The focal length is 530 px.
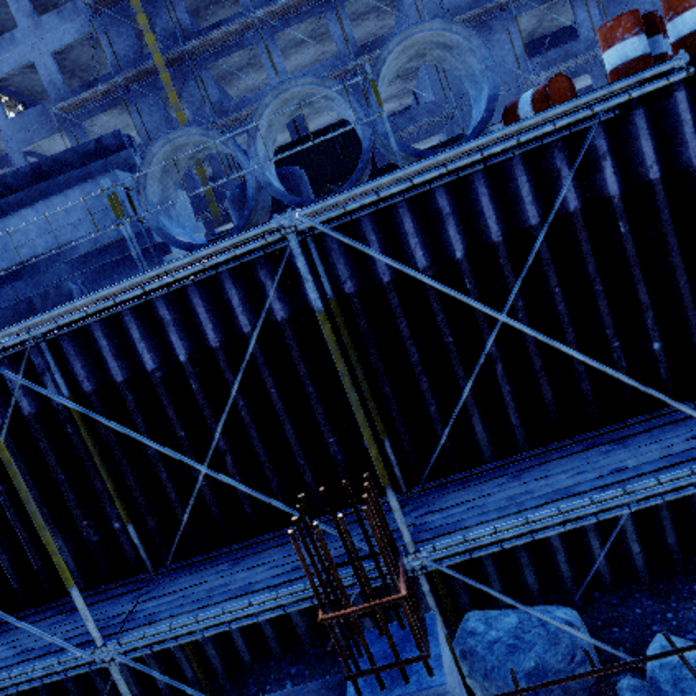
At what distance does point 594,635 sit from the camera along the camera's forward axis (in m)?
7.01

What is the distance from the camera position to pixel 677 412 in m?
6.99

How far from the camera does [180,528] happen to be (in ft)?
25.2

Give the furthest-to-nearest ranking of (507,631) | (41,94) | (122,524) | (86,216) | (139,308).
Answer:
1. (41,94)
2. (86,216)
3. (122,524)
4. (139,308)
5. (507,631)

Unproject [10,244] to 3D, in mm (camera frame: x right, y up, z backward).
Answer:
(-6797, 2077, -10476)

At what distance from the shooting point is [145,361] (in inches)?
288

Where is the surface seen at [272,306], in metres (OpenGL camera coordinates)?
(-1.03, 0.55, -7.11)

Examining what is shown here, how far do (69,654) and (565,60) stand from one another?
3232 centimetres

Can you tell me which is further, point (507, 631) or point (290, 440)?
point (290, 440)

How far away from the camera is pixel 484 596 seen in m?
7.88

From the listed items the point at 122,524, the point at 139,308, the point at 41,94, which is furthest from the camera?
the point at 41,94

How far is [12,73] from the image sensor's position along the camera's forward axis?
1173 inches

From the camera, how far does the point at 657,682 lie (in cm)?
571

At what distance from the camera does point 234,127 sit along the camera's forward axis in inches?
1150

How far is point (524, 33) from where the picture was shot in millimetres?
33034

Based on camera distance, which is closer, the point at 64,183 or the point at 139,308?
the point at 139,308

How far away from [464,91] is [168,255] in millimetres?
23282

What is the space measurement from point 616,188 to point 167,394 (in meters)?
6.50

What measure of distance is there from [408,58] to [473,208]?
268 centimetres

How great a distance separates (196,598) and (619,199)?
7359 millimetres

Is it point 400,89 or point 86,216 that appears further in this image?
point 400,89

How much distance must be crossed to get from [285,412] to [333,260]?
7.22ft

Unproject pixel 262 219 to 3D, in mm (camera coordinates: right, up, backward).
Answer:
(-1336, 1983, -8161)
